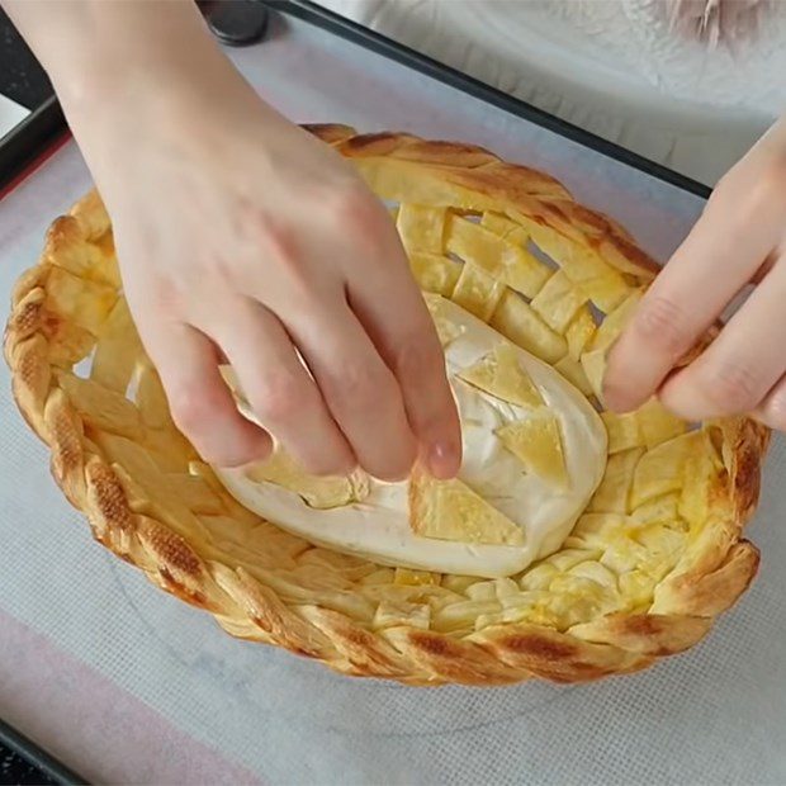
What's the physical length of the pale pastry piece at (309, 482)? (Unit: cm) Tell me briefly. Judging from the image, the pale pastry piece at (309, 482) is about 4.6 cm long.
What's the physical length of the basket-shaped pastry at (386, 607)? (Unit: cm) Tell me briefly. Judging from the image, the basket-shaped pastry at (386, 607) is about 27.6 cm long.
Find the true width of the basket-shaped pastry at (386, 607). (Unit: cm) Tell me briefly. To fit around the basket-shaped pastry at (386, 607), the fingers should spread 19.6 cm.
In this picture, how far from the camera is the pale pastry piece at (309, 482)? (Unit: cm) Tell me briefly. Measured from the camera, the pale pastry piece at (309, 482) is 69.6 cm away.
